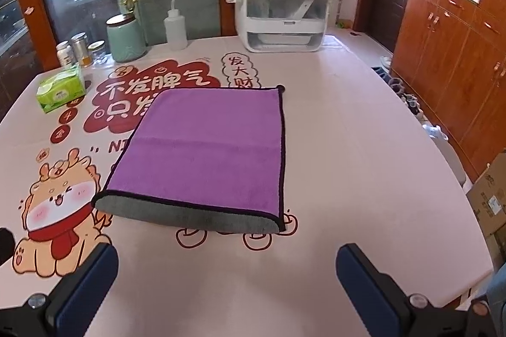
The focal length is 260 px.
- To move the grey underside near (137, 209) off the picture by the shortest route, should it be slid right or left?
A. right
B. left
- B
- Is the grey underside lost if only the left half of the frame is kept?
A. no
B. yes
- A
